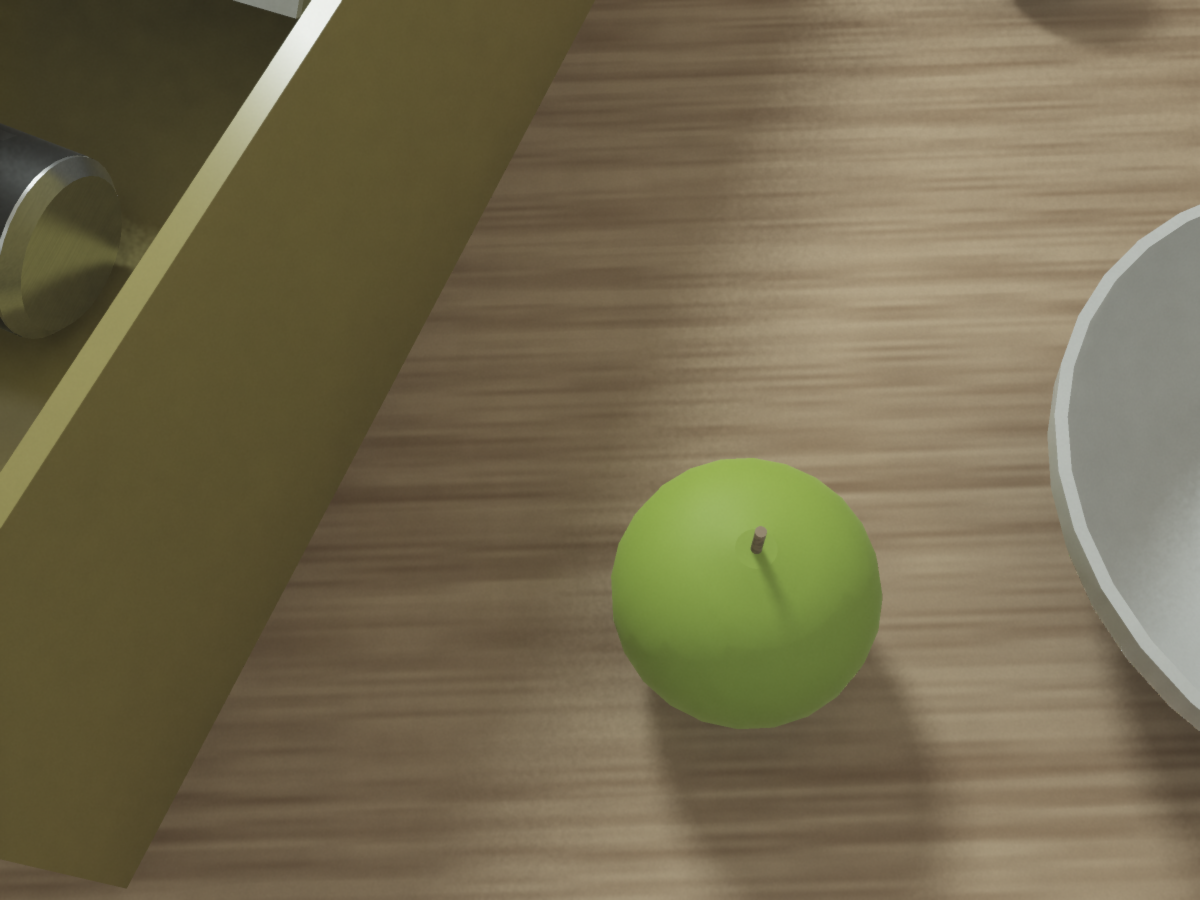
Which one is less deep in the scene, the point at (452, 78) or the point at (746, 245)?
point at (452, 78)
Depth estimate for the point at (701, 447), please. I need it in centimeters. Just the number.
33.0
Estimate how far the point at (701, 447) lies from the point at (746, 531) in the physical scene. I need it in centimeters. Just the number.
7.6
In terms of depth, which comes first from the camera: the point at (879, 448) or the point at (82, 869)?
point at (82, 869)
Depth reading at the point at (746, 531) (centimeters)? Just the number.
25.7
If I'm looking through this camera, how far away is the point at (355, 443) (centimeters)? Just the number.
32.9
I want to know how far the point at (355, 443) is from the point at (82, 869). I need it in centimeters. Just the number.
12.5
